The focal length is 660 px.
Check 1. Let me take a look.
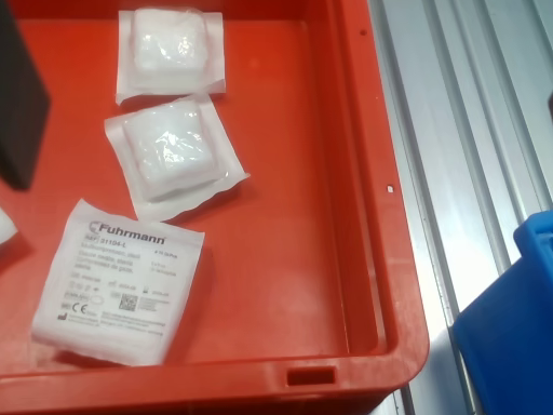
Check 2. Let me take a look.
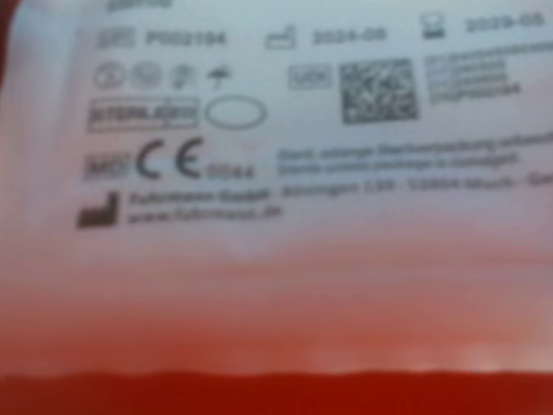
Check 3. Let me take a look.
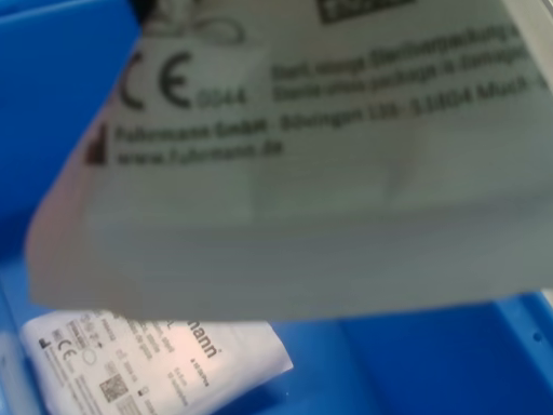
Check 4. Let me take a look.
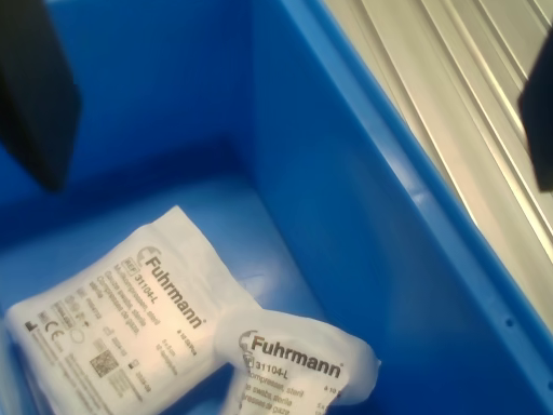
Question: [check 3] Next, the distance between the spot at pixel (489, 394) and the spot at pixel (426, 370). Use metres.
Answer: 0.04 metres.

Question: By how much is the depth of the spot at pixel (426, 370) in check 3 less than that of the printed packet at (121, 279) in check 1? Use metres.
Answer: 0.11 metres.

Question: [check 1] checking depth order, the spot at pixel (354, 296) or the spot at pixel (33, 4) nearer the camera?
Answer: The spot at pixel (354, 296).

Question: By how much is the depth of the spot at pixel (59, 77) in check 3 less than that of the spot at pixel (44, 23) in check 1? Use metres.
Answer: 0.22 metres.

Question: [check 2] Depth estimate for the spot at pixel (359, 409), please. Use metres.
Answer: 0.09 metres.

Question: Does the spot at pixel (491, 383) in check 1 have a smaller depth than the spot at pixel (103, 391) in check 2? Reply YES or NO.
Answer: NO.

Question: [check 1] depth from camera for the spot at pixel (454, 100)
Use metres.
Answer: 0.46 metres.

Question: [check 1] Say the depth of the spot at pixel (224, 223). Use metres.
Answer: 0.40 metres.

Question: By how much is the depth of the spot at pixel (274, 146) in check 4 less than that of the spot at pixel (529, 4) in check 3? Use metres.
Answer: 0.14 metres.

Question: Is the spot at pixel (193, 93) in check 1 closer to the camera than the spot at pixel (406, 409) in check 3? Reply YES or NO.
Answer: NO.

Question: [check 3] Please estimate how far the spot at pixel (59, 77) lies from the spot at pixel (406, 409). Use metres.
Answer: 0.19 metres.

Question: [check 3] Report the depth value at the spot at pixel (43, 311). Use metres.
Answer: 0.29 metres.

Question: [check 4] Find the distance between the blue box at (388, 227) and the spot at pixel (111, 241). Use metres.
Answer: 0.14 metres.

